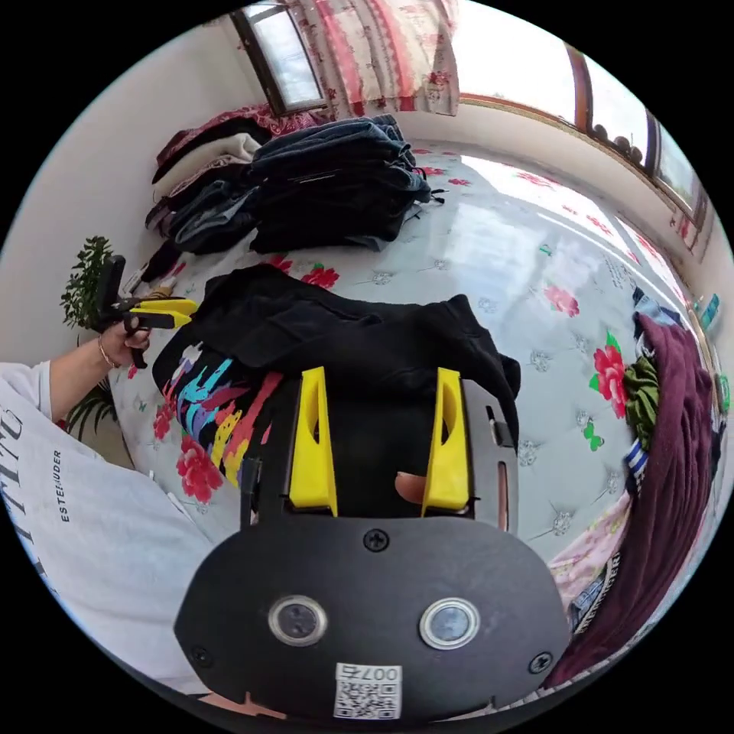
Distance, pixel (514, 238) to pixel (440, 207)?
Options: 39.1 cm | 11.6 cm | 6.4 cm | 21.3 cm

21.3 cm

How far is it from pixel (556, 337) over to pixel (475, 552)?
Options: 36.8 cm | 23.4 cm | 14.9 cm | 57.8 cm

36.8 cm

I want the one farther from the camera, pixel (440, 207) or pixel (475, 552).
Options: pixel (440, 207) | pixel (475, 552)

pixel (440, 207)

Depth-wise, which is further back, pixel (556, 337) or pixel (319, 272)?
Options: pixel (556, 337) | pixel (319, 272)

pixel (319, 272)

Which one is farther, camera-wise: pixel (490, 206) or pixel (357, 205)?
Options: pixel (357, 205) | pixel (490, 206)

pixel (490, 206)

